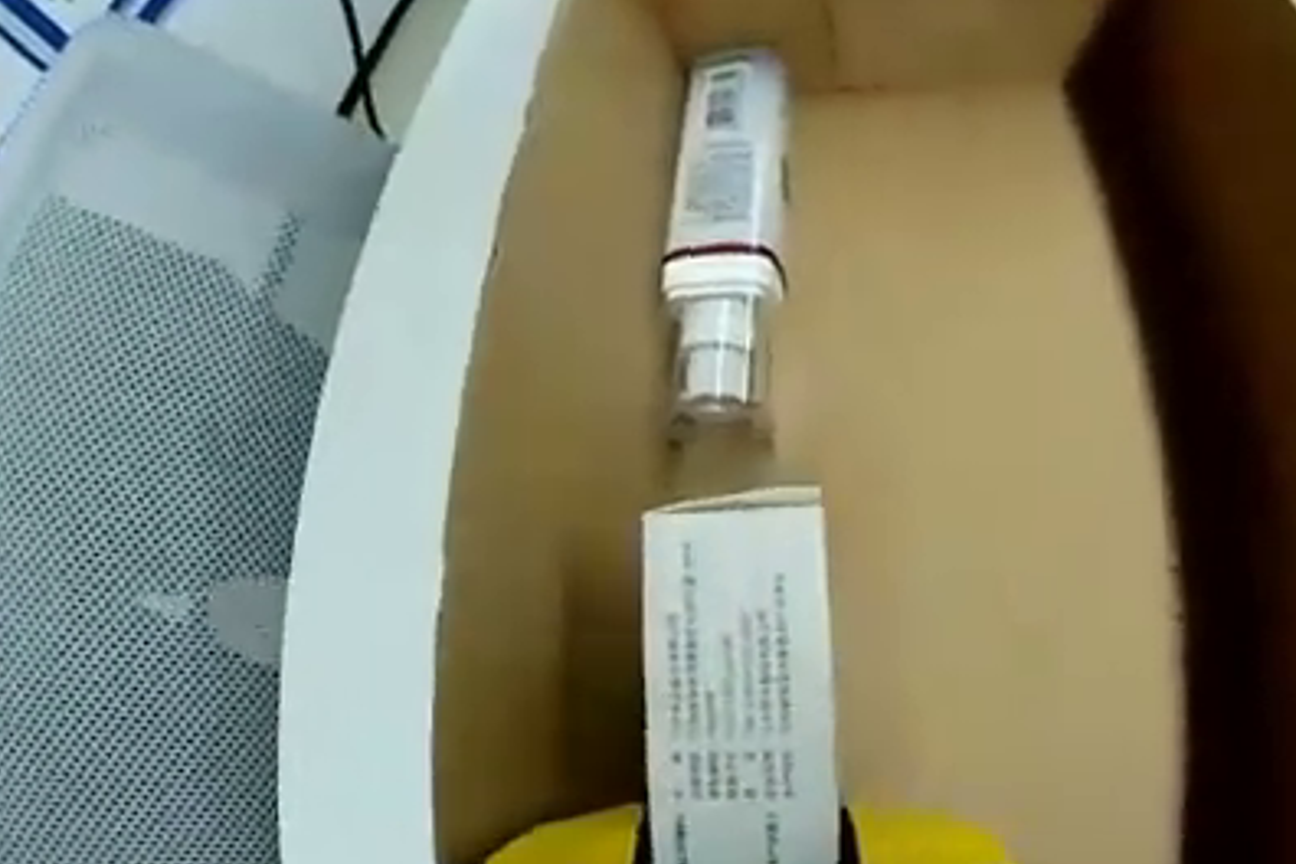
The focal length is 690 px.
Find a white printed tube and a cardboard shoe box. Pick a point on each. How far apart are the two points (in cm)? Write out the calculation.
White printed tube: pixel (724, 276), depth ≈ 15.2 cm
Cardboard shoe box: pixel (1160, 404), depth ≈ 14.8 cm
Offset across the image ≈ 11.1 cm
Depth offset = 15.2 - 14.8 = 0.4 cm
Total distance = √(offset across the image² + depth offset²) = √(11.1² + 0.4²) = 11.1 cm
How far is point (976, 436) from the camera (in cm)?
15.7
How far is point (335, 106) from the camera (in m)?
1.413
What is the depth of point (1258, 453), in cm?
12.4
